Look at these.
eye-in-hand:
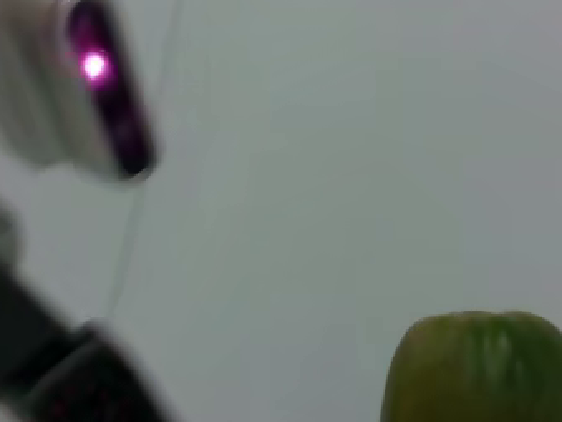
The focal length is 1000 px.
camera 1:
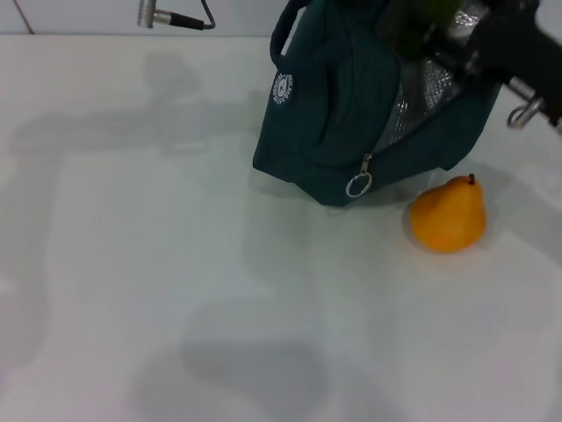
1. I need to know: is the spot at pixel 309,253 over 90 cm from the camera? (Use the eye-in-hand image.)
No.
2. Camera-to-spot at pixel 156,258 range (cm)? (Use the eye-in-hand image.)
58.0
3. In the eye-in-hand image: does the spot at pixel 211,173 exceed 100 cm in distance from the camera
No.
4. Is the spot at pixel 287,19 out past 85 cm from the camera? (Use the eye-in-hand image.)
No.
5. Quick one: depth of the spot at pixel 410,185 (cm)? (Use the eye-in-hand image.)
48.1
